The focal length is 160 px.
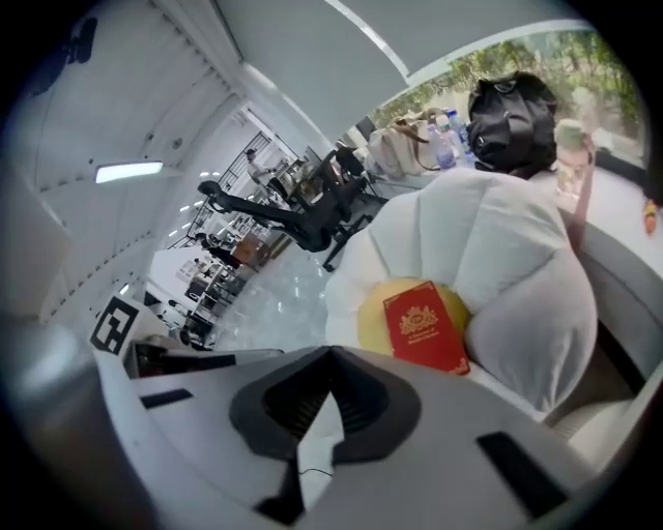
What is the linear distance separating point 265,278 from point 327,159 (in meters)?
2.395

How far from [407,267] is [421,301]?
0.187 m

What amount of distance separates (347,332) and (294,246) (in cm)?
217.2

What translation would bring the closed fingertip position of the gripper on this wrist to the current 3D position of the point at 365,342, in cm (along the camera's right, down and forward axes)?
(13.2, 21.0, 41.3)

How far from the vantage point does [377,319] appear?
507 millimetres

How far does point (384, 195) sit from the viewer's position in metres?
1.243

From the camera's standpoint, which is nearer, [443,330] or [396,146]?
[443,330]

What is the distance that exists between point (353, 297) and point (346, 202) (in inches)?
22.55

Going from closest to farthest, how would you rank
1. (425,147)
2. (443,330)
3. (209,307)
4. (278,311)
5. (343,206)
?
(443,330) < (425,147) < (343,206) < (278,311) < (209,307)

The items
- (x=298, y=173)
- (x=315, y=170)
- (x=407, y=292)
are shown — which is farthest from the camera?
(x=298, y=173)

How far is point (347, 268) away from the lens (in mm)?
688

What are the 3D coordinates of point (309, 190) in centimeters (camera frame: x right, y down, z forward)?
(-27.9, -104.0, 193.9)

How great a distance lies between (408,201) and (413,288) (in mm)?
333

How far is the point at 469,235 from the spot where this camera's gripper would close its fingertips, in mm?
475

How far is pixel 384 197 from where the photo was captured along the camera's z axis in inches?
50.36

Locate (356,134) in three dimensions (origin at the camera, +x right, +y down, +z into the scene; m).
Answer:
(0.247, -1.247, 1.162)

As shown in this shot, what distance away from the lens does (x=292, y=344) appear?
1233 millimetres

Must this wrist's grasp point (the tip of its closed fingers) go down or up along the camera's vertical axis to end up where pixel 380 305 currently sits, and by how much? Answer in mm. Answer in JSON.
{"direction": "down", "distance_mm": 80}

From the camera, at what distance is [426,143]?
0.487 m

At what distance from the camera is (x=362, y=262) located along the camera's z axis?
25.96 inches

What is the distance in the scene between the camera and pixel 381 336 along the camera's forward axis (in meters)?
0.461

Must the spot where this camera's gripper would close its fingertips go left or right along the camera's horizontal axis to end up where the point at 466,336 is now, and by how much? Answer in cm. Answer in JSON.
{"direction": "right", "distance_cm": 37.9}

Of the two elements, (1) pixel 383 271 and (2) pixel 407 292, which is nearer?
(2) pixel 407 292

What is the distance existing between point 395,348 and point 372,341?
0.399 ft

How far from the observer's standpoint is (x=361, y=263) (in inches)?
25.97

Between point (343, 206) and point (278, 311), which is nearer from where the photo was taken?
point (343, 206)

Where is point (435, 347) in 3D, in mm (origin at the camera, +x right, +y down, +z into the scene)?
(256, 191, 312)
